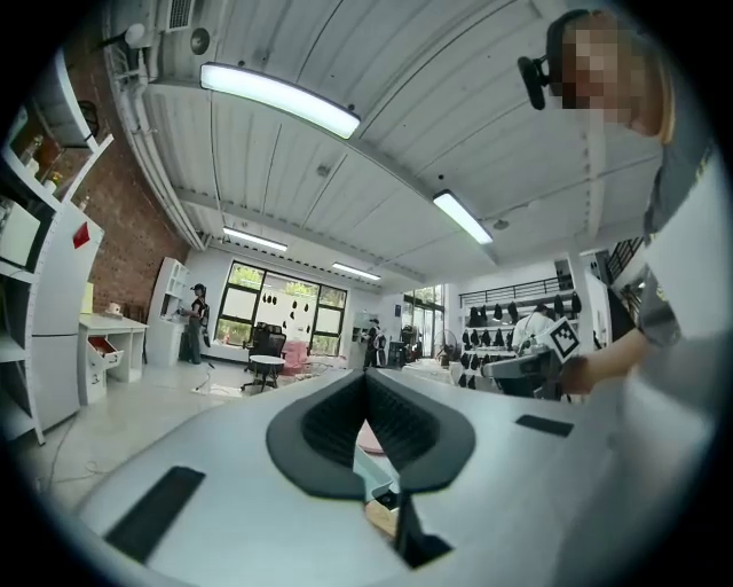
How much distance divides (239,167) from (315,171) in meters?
1.094

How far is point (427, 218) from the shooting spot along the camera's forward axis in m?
2.542

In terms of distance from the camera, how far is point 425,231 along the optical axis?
9.426 feet

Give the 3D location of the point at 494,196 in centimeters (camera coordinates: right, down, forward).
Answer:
(169.3, -125.3, 181.6)

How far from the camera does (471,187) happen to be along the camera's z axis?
1.785m

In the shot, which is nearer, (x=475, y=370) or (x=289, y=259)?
(x=475, y=370)

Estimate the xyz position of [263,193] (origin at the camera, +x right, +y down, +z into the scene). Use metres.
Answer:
(-1.586, -1.517, 2.239)

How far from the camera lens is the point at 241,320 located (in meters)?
4.091

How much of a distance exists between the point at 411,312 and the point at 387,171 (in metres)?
4.932

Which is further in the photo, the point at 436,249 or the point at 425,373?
the point at 436,249

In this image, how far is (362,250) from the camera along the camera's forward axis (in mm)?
3835

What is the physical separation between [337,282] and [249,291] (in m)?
2.690

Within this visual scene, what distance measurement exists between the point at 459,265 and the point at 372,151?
3.384 m

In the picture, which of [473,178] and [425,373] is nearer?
[473,178]

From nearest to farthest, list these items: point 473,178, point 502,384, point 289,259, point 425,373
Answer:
1. point 502,384
2. point 473,178
3. point 425,373
4. point 289,259

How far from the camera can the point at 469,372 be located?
2.735 m

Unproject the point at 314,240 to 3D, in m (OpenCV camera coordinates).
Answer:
(-1.031, -1.007, 3.270)

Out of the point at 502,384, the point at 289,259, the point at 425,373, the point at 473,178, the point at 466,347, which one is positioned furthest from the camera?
the point at 289,259

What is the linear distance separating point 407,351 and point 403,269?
2.881 meters

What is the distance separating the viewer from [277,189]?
2.190 m

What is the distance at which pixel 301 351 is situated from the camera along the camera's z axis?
3.765m

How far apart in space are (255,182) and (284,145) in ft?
2.842

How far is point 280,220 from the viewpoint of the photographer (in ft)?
9.546
